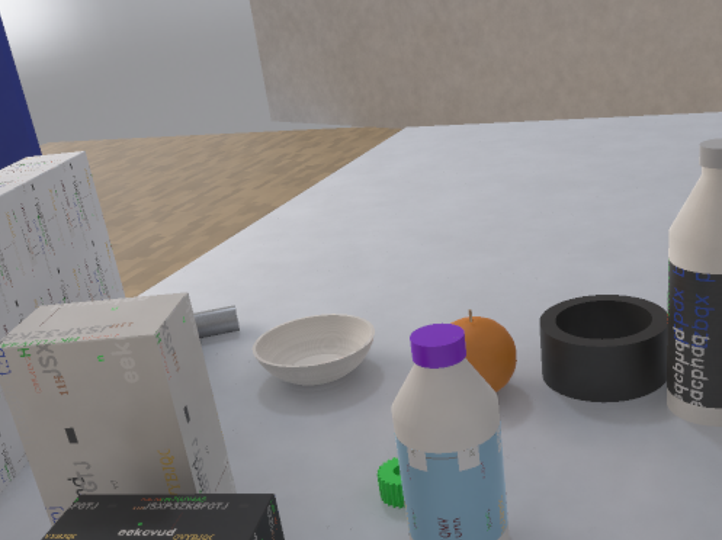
[request] how far away is the bottle @ <451, 456> from the camera in this shot
a) 22 centimetres
b) 44 centimetres
[reply] b
[request] How far into the scene is the spot at pixel <452, 504>, counting from the camera?
a) 45 centimetres
b) 80 centimetres
[reply] a
[request] Tell me if the spot at pixel <237, 324> is beyond 49 centimetres from the camera.
a) No
b) Yes
[reply] b
[request] How far is the spot at pixel <273, 426> from where the picture was taken?
a) 67 centimetres
b) 124 centimetres
[reply] a
[request] How far into the scene is the spot at pixel <279, 442>, counting from the camera?
a) 34 centimetres
b) 223 centimetres
c) 120 centimetres
d) 64 centimetres
[reply] d
[request] Estimate the distance from the camera to the spot at pixel <45, 463>.
a) 50 centimetres
b) 95 centimetres
[reply] a
[request] depth from camera for the spot at pixel <497, 527>
a) 167 centimetres
b) 317 centimetres
c) 47 centimetres
d) 89 centimetres
[reply] c
[request] Please report the distance between the lens and the spot at pixel <599, 520>.
a) 100 centimetres
b) 50 centimetres
c) 25 centimetres
d) 201 centimetres
[reply] b
